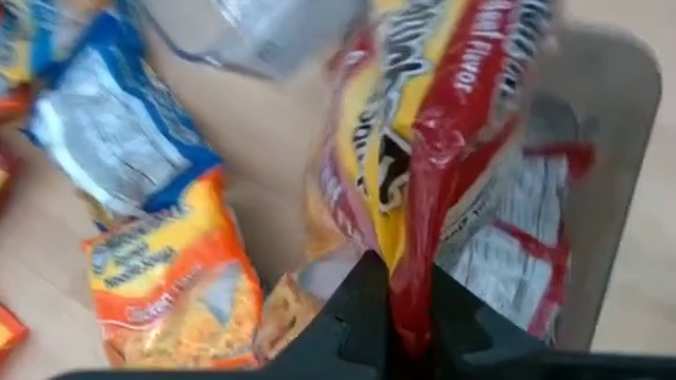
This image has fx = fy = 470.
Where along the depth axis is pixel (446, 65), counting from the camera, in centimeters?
9.1 centimeters or so.
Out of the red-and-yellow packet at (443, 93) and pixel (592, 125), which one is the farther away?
I'd go with pixel (592, 125).
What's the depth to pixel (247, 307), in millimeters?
Roughly 261 millimeters.
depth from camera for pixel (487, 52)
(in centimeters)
That's 9.1 centimeters.
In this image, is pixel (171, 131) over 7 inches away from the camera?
yes
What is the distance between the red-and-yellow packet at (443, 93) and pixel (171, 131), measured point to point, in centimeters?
Around 24.1 centimeters.
